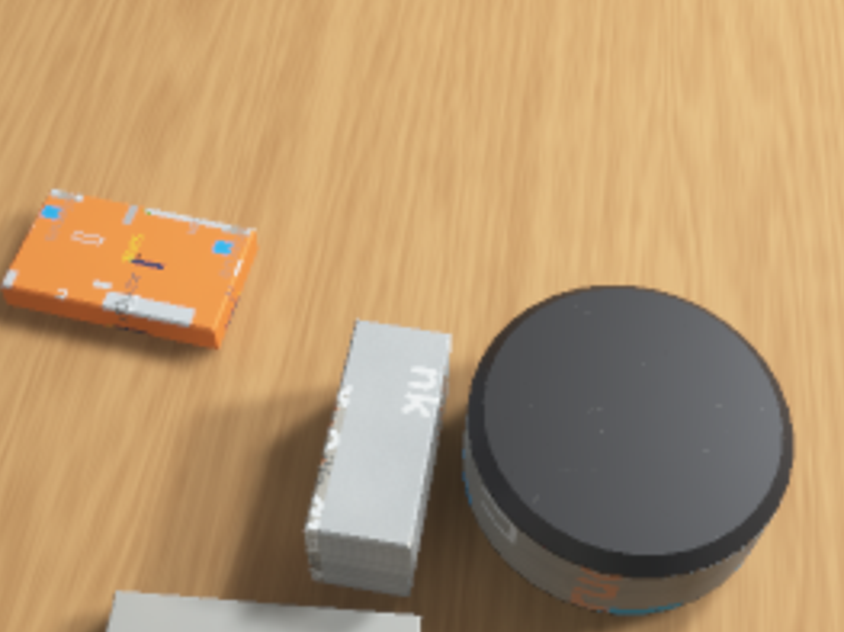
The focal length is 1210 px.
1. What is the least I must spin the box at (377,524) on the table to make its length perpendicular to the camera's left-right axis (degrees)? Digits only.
9
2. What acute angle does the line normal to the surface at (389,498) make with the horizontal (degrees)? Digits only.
90
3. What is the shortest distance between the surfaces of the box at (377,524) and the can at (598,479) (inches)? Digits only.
0.3
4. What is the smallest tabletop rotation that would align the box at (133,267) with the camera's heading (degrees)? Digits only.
78
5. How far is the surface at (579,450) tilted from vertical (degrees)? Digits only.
90
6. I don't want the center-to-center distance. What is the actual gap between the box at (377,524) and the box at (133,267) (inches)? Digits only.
1.7
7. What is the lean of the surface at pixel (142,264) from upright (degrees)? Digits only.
90
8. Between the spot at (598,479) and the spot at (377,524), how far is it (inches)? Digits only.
2.2
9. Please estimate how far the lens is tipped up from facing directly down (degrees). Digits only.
33
